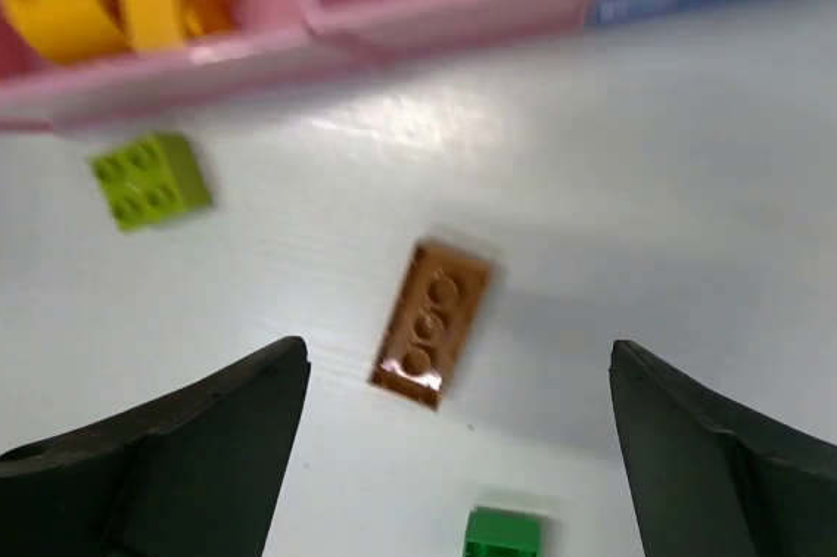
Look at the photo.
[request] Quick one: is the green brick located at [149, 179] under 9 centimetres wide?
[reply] Yep
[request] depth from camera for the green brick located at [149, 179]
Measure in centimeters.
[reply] 22.1 centimetres
